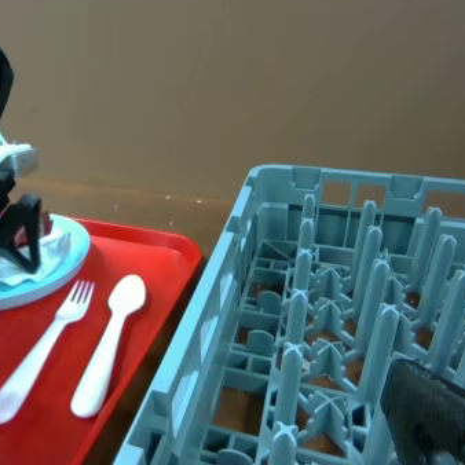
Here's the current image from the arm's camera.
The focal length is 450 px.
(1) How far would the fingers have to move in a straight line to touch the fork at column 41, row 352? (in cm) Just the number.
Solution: 28.6
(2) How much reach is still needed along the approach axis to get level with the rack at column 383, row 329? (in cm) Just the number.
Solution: 15.6
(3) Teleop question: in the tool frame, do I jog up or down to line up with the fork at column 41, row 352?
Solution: down
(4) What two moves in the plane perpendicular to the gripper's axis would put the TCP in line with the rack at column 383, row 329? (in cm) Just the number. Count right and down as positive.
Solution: (13.3, 11.2)
